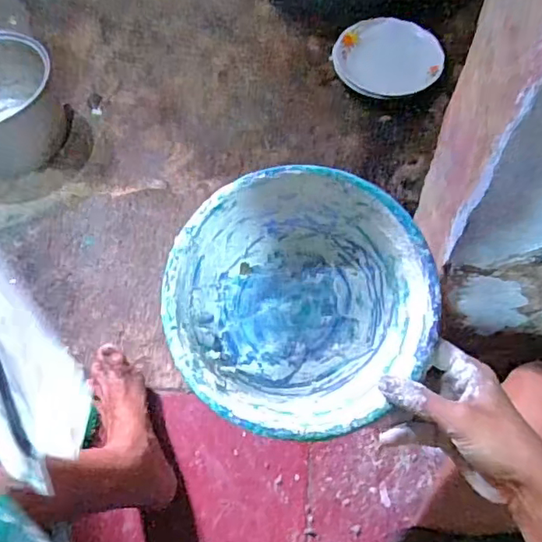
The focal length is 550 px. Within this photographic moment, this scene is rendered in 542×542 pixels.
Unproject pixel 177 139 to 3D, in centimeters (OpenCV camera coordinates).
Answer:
(-18.5, -26.0, 109.2)

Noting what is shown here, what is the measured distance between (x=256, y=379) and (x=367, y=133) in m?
0.735

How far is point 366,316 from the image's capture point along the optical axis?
18.46 inches

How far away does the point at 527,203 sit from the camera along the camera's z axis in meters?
0.427

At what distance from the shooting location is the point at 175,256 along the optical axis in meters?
0.411

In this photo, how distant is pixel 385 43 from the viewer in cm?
109.6

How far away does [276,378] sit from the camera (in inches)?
17.91

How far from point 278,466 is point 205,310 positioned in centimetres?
37.0

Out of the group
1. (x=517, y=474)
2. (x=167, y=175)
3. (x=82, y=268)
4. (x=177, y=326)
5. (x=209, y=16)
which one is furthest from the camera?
(x=209, y=16)

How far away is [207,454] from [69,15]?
108.0cm

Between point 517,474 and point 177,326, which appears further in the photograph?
point 177,326

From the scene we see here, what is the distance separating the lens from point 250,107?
1117mm

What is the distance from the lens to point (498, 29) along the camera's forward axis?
1.264 feet

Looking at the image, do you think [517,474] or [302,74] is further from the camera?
[302,74]

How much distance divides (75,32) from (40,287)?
0.668 meters

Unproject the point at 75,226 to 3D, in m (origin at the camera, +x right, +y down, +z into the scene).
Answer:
(-0.343, -0.078, 0.970)

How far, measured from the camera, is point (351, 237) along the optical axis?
0.466 metres

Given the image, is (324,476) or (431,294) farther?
(324,476)

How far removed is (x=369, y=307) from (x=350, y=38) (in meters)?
0.823

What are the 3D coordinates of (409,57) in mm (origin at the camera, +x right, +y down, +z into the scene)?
(269, -416, 1078)

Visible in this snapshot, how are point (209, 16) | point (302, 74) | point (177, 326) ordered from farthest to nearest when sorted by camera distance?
1. point (209, 16)
2. point (302, 74)
3. point (177, 326)

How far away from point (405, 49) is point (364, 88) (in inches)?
4.17

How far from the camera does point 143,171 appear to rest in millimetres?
1039
